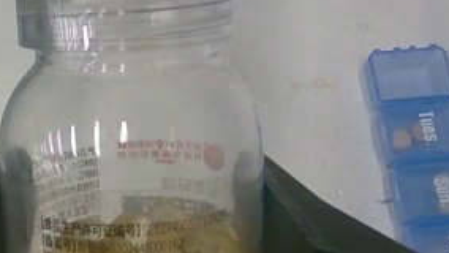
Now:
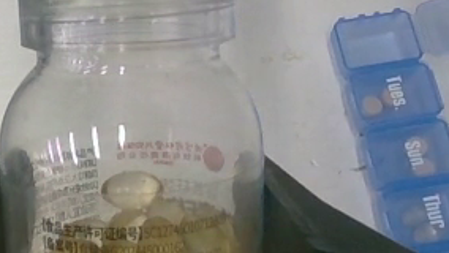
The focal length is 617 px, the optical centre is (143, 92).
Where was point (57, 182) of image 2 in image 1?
moved
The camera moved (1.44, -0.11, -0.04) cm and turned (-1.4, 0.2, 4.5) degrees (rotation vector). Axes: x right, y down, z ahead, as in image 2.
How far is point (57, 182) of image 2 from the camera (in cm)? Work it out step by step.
In image 1: it moved, so can't triangulate
Depth ≈ 10.1 cm
